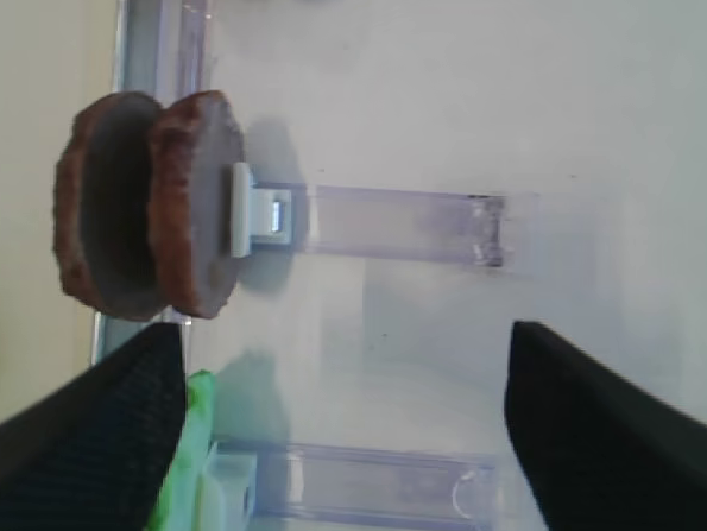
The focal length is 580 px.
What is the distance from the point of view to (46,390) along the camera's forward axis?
0.283 meters

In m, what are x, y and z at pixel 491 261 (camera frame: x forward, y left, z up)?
(0.280, -0.066, 0.002)

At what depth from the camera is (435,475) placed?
281 mm

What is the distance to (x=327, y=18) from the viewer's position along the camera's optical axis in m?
0.281

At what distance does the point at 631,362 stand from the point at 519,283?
0.208 feet

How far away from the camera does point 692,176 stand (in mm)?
278

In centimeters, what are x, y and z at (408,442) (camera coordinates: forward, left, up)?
(28.1, -2.6, -8.4)

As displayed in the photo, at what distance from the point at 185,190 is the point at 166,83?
0.405 feet

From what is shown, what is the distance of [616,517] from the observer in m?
0.081

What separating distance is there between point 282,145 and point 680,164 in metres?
0.191

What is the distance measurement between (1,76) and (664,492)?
1.058 feet

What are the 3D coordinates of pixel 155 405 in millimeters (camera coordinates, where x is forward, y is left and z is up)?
(105, 36, -25)

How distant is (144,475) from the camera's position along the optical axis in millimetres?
102

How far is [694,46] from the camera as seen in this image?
0.278 meters

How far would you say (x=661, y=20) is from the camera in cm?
27.8

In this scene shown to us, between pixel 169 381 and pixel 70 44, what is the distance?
0.783 feet

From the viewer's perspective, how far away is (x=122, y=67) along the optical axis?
0.282 meters

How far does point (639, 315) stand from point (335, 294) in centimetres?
14.4
